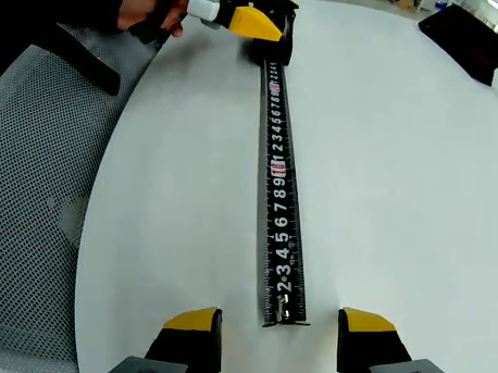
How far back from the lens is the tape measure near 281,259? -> Around 0.136 metres
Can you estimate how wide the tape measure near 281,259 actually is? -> Around 0.026 metres
